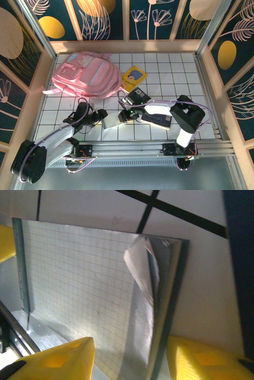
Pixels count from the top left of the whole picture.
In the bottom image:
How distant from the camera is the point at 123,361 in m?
0.100

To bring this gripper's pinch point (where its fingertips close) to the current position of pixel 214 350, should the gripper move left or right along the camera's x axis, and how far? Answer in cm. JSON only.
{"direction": "right", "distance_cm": 3.8}

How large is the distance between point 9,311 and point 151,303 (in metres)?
0.240

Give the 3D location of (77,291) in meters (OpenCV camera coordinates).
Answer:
(-0.035, 0.004, 0.111)

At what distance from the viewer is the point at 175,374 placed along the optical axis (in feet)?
0.256

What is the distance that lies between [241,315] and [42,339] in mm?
199

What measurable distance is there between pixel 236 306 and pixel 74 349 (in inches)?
3.03

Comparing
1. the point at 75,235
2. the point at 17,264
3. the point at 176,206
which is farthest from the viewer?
the point at 17,264

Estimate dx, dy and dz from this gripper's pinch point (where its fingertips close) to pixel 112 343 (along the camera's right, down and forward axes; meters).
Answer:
(-0.011, 0.003, 0.009)

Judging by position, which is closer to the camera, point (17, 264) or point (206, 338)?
point (206, 338)

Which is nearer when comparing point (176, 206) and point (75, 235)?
point (176, 206)

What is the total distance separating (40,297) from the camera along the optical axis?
0.466ft

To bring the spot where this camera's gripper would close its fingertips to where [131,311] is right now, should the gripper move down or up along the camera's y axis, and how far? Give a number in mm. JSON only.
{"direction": "up", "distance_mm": 20}

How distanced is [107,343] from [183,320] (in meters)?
0.051

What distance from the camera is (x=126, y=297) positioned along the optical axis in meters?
0.088

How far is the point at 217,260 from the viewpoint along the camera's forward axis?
2.73 inches

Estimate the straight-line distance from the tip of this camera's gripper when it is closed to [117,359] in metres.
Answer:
0.018

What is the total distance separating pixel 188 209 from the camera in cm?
7.1

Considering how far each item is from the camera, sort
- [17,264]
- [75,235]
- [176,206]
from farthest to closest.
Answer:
[17,264] → [75,235] → [176,206]

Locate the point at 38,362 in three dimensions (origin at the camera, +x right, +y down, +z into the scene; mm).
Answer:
(-36, 31, 64)

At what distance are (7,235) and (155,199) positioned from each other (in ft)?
0.490

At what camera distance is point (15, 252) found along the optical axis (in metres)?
0.158

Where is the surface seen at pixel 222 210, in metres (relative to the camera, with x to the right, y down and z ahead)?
(0.040, -0.032, 0.064)

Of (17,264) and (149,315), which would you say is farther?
(17,264)

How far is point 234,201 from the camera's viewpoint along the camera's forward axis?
0.197 feet

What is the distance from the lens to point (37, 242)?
0.126 meters

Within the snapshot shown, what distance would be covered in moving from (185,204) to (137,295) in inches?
1.93
